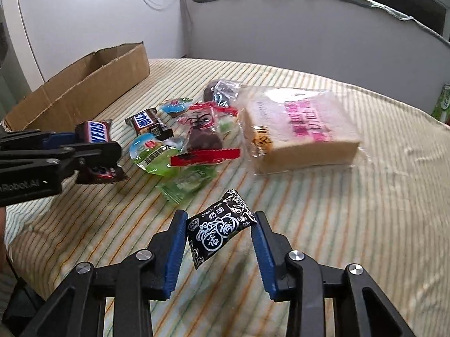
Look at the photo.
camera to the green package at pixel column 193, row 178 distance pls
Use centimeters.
16.5 cm
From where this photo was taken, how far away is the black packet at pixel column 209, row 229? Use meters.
0.104 m
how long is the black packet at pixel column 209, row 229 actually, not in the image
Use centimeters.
3.9 cm
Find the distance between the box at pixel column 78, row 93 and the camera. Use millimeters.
209 mm
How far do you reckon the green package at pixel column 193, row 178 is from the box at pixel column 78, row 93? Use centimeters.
19.4 cm
